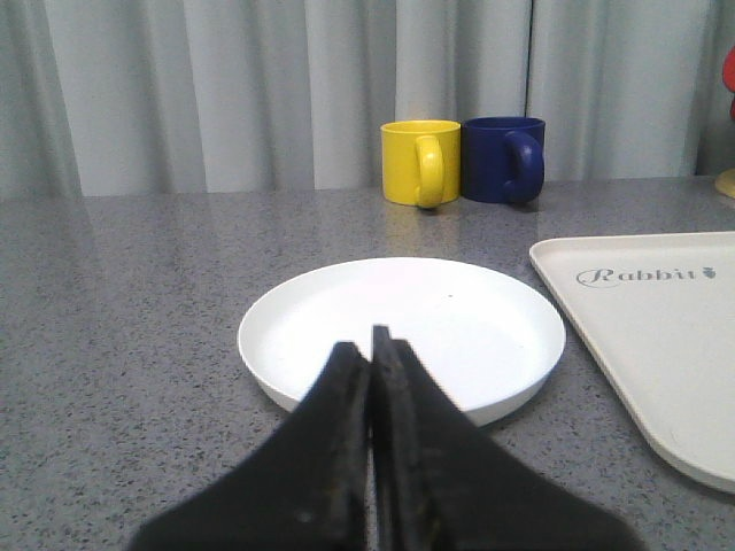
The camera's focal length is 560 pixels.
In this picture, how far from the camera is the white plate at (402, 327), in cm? About 36.3 cm
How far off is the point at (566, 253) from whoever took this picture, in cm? About 45.9 cm
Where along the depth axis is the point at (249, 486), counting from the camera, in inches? About 2.6 in
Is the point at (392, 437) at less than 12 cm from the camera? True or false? True
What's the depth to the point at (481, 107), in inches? About 26.3 in
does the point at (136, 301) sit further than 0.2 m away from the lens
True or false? True
